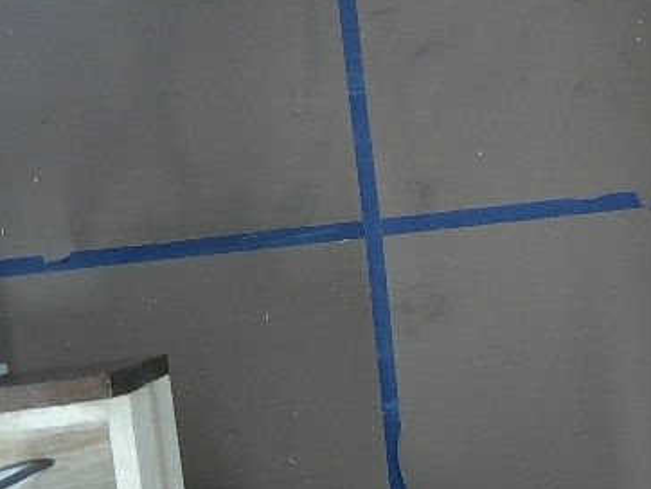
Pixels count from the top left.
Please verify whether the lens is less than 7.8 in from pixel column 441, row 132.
No

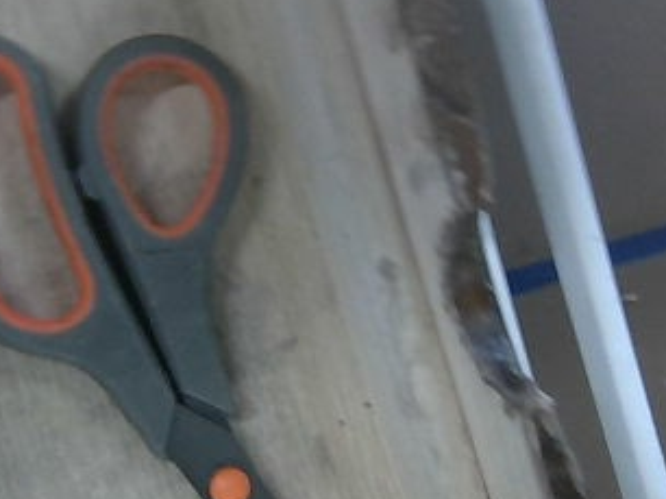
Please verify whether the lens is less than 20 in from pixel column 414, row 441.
Yes

